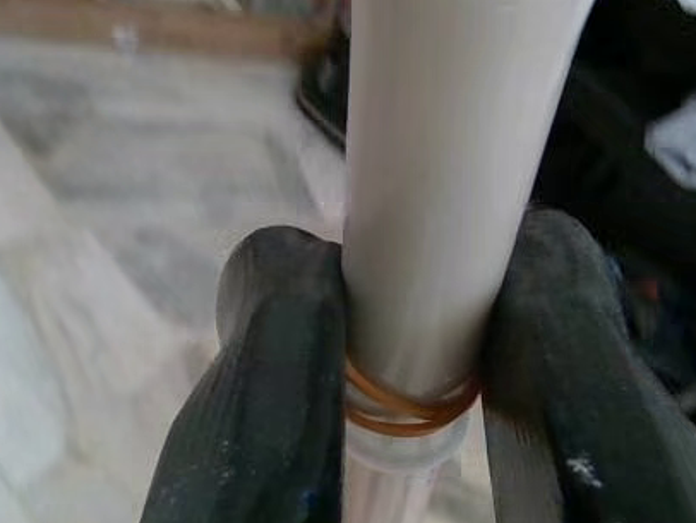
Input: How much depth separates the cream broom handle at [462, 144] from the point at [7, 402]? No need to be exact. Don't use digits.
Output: eighty-six centimetres
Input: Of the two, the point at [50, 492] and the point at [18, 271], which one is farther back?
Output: the point at [18, 271]
